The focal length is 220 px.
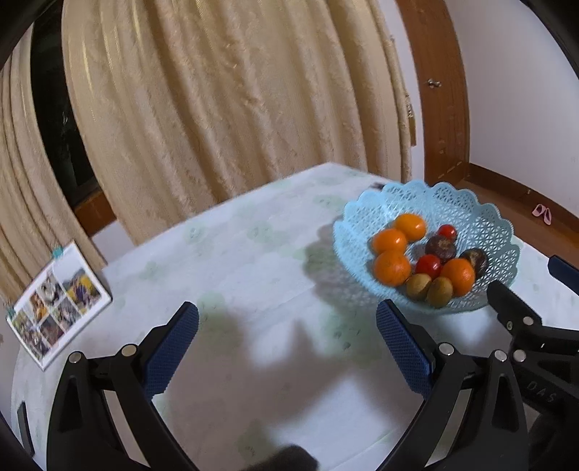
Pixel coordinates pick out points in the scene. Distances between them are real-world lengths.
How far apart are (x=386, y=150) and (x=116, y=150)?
974 millimetres

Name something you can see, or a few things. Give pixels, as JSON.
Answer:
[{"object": "photo card", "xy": [54, 302]}]

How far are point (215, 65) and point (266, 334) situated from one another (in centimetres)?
71.1

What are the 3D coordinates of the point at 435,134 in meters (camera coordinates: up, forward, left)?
(0.726, 1.175, -1.030)

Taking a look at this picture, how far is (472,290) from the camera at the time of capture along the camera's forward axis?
15.9 centimetres

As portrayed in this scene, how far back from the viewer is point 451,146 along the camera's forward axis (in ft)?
4.38

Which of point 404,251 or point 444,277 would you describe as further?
point 404,251

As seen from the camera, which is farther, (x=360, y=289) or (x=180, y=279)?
(x=180, y=279)

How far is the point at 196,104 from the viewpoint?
18.12 inches

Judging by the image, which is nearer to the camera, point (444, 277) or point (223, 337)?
point (444, 277)

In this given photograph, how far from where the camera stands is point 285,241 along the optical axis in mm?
330

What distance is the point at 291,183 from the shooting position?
493mm

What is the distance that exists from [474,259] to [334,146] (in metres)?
0.70

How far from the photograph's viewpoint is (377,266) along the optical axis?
0.21 m

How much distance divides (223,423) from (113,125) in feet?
2.35

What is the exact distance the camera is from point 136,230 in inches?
22.34

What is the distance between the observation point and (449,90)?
1077mm

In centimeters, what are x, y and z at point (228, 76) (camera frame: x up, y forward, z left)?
(47.6, 51.1, 17.3)
